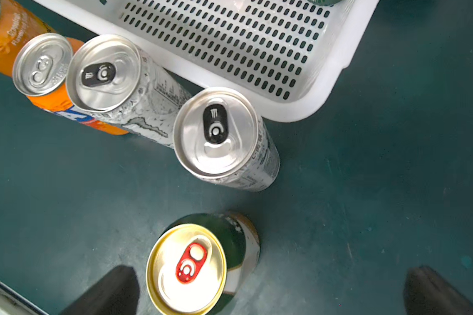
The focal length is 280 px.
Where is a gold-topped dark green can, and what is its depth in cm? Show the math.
Location: (198, 265)
Endpoints: (162, 234), (237, 290)
Size in pixels = sqrt((237 - 162)^2 + (290 - 234)^2) = 94 px
Real size ≈ 6.2 cm
Distance from the camera = focal length * real size / size in pixels = 280 * 6.2 / 94 = 18.5 cm
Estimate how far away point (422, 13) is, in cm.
34.6
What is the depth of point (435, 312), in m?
0.079
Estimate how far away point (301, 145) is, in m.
0.316
